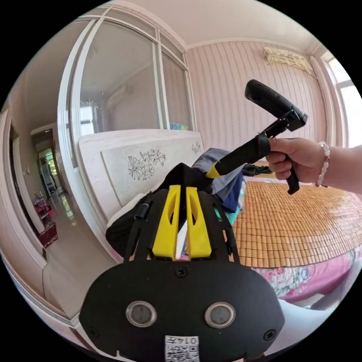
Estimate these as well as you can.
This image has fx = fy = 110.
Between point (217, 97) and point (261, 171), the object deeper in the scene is point (217, 97).
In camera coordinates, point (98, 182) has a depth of 46.5 centimetres.
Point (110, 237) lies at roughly 32.1 centimetres from the camera.
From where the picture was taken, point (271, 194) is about 68.0 centimetres away.
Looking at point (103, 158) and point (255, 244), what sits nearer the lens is point (255, 244).
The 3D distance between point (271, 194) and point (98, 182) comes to 114.0 centimetres.
